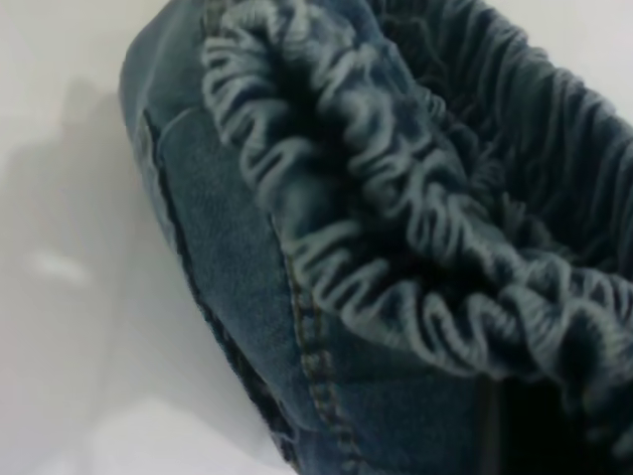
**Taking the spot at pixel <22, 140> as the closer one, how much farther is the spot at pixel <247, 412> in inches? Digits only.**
1.9

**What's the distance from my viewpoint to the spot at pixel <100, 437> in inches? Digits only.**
12.8

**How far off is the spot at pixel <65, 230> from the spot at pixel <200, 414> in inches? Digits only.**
4.9

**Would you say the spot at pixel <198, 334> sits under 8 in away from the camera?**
no

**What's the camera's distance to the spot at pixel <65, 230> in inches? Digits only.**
12.7

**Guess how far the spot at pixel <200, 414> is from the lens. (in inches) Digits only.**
13.9

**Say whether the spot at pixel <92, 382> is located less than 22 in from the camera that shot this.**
yes

